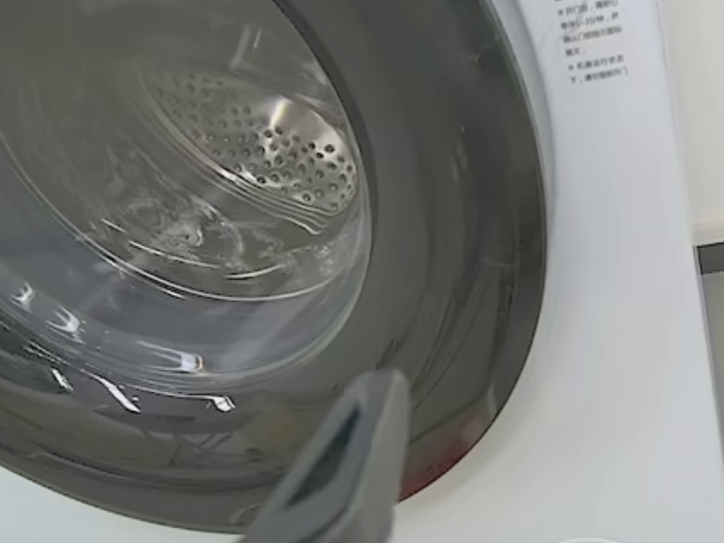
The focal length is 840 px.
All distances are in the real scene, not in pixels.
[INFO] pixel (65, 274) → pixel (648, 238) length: 15.9 inches
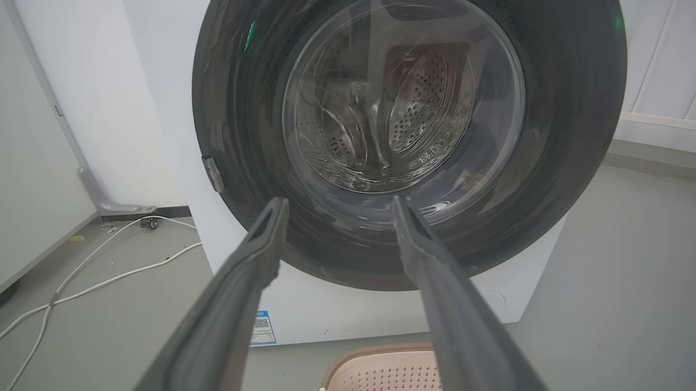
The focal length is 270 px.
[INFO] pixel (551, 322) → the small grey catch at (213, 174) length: 30.7 inches
